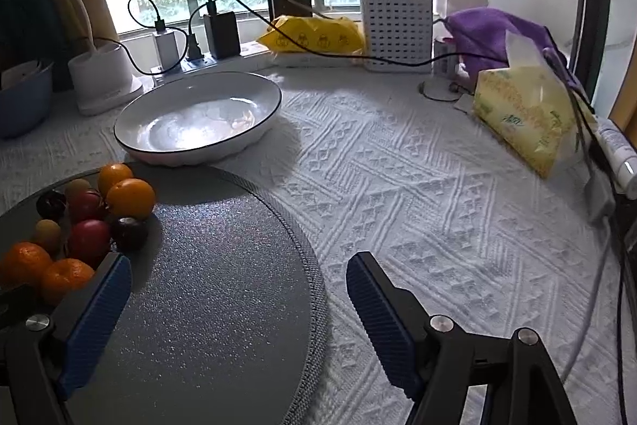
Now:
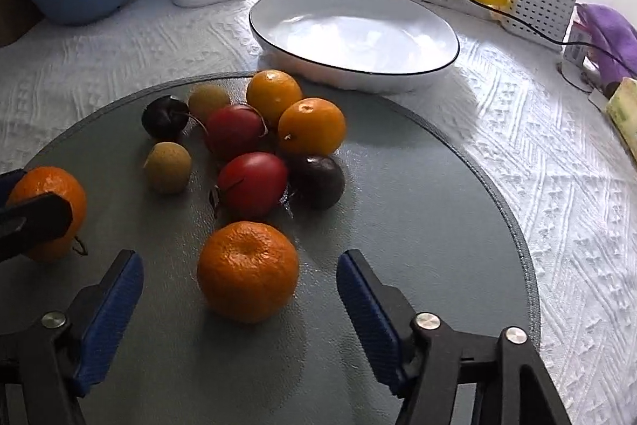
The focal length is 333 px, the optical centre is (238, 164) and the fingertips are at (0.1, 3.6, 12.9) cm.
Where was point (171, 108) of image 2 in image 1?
[52, 198]
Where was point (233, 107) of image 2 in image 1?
[82, 192]
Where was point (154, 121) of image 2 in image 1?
[43, 208]
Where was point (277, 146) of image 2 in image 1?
[113, 215]
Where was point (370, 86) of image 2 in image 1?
[189, 160]
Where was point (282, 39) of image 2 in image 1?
[134, 137]
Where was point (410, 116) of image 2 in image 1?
[225, 176]
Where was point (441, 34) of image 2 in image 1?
[266, 98]
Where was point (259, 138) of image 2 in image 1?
[99, 211]
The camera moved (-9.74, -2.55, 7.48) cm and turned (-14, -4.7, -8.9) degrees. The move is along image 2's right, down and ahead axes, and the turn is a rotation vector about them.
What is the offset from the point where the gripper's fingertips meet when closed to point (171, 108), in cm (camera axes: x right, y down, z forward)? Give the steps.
Match in image 1: (52, 198)
Lens distortion: too large to triangulate
Depth by eye ≈ 18.7 cm
Right of the camera = (x − centre x) × depth ÷ focal length = (171 − 238) × 18.7 ÷ 333 = -3.8 cm
Down from the camera = (y − centre y) × depth ÷ focal length = (108 − 164) × 18.7 ÷ 333 = -3.1 cm
From the fingertips = (right, down, depth) − fingertips = (-3.8, -3.1, 18.7) − (0.1, 3.6, 12.9) = (-3.9, -6.7, 5.8) cm
Between the fingers? no
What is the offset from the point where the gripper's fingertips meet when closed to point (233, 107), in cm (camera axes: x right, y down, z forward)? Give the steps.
Match in image 1: (82, 192)
Lens distortion: too large to triangulate
Depth by eye ≈ 17.4 cm
Right of the camera = (x − centre x) × depth ÷ focal length = (233 − 238) × 17.4 ÷ 333 = -0.3 cm
Down from the camera = (y − centre y) × depth ÷ focal length = (107 − 164) × 17.4 ÷ 333 = -3.0 cm
From the fingertips = (right, down, depth) − fingertips = (-0.3, -3.0, 17.4) − (0.1, 3.6, 12.9) = (-0.4, -6.6, 4.5) cm
Between the fingers? no
